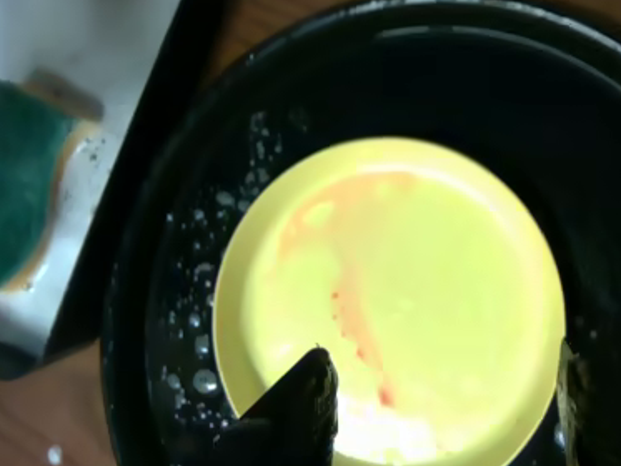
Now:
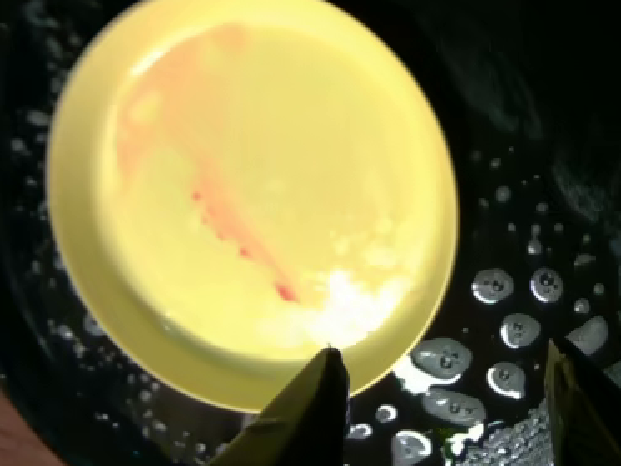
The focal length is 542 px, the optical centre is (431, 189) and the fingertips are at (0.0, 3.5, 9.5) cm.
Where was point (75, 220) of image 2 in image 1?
[232, 283]
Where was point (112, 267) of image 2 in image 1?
[244, 332]
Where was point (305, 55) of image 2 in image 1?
[458, 207]
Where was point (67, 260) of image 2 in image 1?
[215, 312]
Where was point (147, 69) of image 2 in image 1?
[330, 186]
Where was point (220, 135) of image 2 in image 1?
[371, 252]
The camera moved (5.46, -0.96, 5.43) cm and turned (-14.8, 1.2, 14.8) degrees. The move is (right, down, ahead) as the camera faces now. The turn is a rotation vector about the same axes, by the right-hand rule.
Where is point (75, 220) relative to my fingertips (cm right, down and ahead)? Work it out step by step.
Match in image 1: (232, 283)
Lens distortion: small
With the camera's turn undone = (232, 283) rotated by (14.8, -1.2, -14.8) degrees = (236, 192)
Parallax in x = 236 − 75 = 161 px
Pixels from centre = 236 − 431 = -195 px
Depth = (focal length × move right − pixels from centre × move ahead) / parallax = (542 × 5.46 − (-195) × 5.43) / 161 = (2959.32 − (-1058.85)) / 161 = 4018.17 / 161 = 25.0 cm
Right of the camera ≈ -16.6 cm
Down from the camera ≈ 1.5 cm
Offset = (right, down, depth) − fingertips = (-16.6, 1.5, 25.0) − (0.0, 3.5, 9.5) = (-16.6, -2.0, 15.5) cm
Between the fingers? no
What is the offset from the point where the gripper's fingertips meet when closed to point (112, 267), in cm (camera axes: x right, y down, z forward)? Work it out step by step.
Match in image 1: (244, 332)
Lens distortion: small
With the camera's turn undone = (244, 332) rotated by (14.8, -1.2, -14.8) degrees = (263, 233)
Parallax in x = 263 − 112 = 151 px
Pixels from centre = 263 − 431 = -168 px
Depth = (focal length × move right − pixels from centre × move ahead) / parallax = (542 × 5.46 − (-168) × 5.43) / 151 = (2959.32 − (-912.24)) / 151 = 3871.56 / 151 = 25.6 cm
Right of the camera = (x − centre x) × depth / focal length = (112 − 431) × 25.6 / 542 = -15.1 cm
Down from the camera = (y − centre y) × depth / focal length = (267 − 189) × 25.6 / 542 = 3.7 cm
Offset = (right, down, depth) − fingertips = (-15.1, 3.7, 25.6) − (0.0, 3.5, 9.5) = (-15.1, 0.2, 16.1) cm
Between the fingers? no
